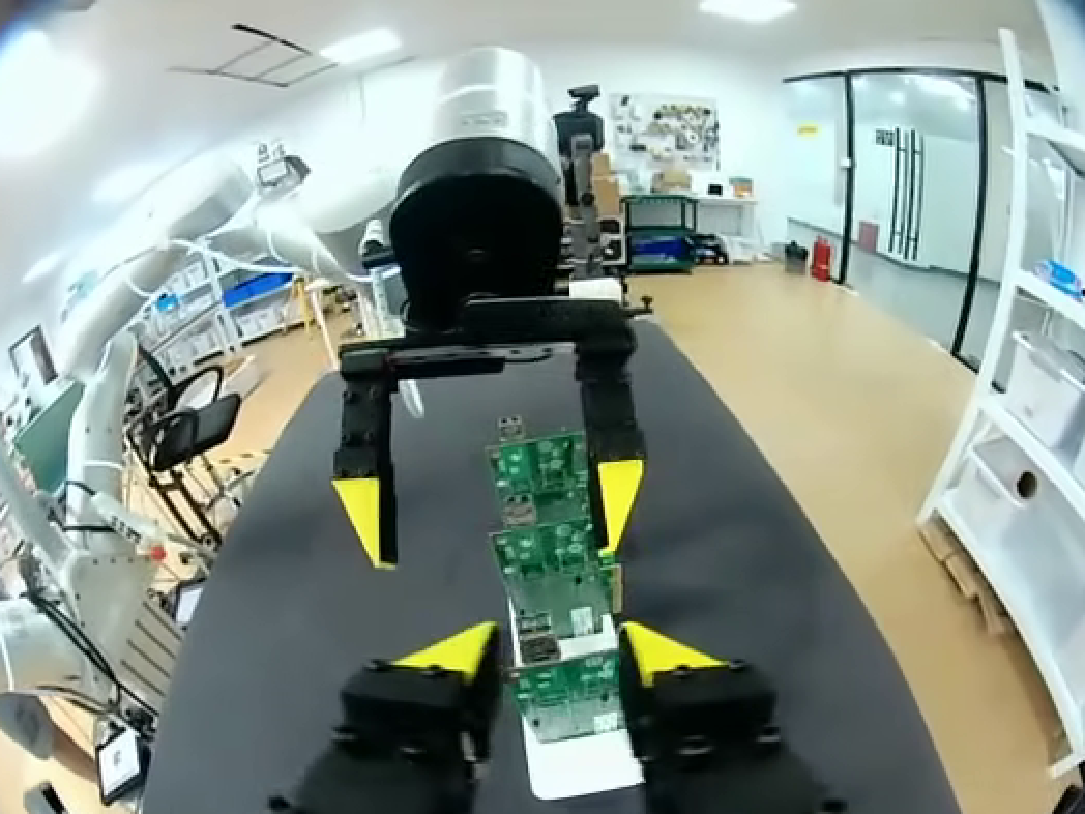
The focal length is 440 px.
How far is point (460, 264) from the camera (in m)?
0.16
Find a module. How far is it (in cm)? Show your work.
Location: (564, 587)
Edge pixels: (503, 582), (618, 567)
Span in pixels = √((618 − 503)² + (582 − 567)²) = 116 px
Real span ≈ 6.8 cm
Depth = focal length × real span ÷ span in pixels = 440 × 6.8 ÷ 116 = 25.8 cm
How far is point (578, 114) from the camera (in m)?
1.83
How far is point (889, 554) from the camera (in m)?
1.17
